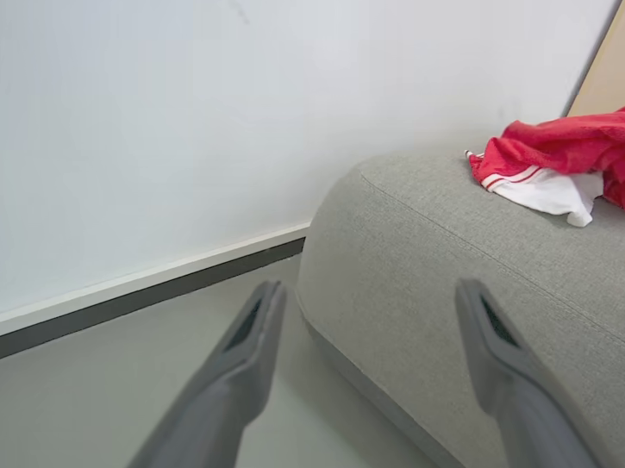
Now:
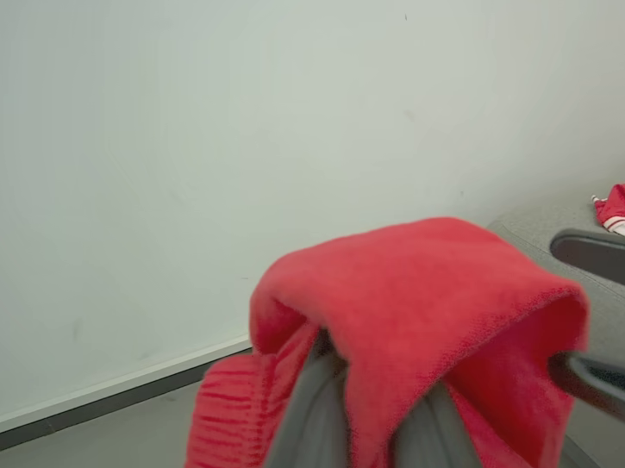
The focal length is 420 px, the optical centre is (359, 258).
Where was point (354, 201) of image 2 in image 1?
[156, 127]
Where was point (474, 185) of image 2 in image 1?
[319, 132]
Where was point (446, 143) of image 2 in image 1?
[289, 69]
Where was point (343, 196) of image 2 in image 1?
[138, 118]
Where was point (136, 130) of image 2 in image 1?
out of view
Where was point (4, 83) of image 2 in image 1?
out of view
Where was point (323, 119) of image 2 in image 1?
out of view
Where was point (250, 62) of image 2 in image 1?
out of view
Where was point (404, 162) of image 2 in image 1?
[233, 83]
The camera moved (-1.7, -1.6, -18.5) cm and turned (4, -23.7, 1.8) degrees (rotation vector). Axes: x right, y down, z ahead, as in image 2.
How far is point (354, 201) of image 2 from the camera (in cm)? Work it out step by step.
Match in image 1: (156, 127)
Lens distortion: small
With the camera's turn undone = (156, 127) rotated by (-4, 23.7, -1.8) degrees = (342, 173)
Shift in y = 173 - 201 = -28 px
Pixels from centre = 173 - 258 = -85 px
Depth = (focal length * move down - pixels from centre * move ahead) / shift = (420 * (-1.6) - (-85) * (-18.5)) / (-28) = (-672 - 1572.5) / (-28) = -2244.5 / (-28) = 80.2 cm
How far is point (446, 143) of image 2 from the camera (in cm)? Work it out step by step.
Match in image 1: (289, 69)
Lens distortion: small
With the camera's turn undone = (289, 69) rotated by (-4, 23.7, -1.8) degrees = (460, 101)
Shift in y = 101 - 143 = -42 px
Pixels from centre = 101 - 258 = -157 px
Depth = (focal length * move down - pixels from centre * move ahead) / shift = (420 * (-1.6) - (-157) * (-18.5)) / (-42) = (-672 - 2904.5) / (-42) = -3576.5 / (-42) = 85.2 cm
